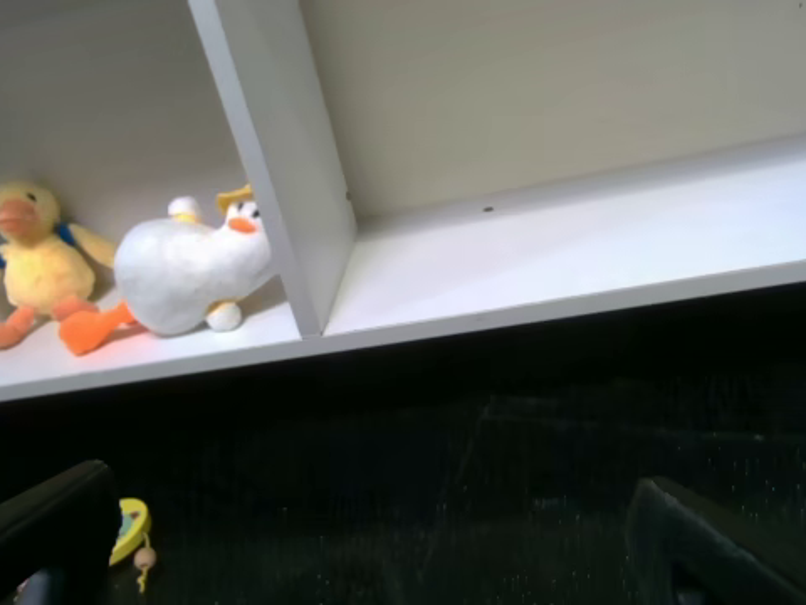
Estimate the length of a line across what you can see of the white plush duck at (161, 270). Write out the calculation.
Real size ≈ 7.5 cm
Opposite edges: (153, 220), (172, 332)
Size in the image = √((172 - 153)² + (332 - 220)²) = 114 px
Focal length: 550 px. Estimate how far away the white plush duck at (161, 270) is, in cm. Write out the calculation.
Depth = focal length × real size / size in the image = 550 × 7.5 / 114 = 36.2 cm
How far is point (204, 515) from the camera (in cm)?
34.1
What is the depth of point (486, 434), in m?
0.34
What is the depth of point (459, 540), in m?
0.28
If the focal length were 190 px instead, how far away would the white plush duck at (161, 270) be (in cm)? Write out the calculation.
Depth = focal length × real size / size in the image = 190 × 7.5 / 114 = 12.5 cm
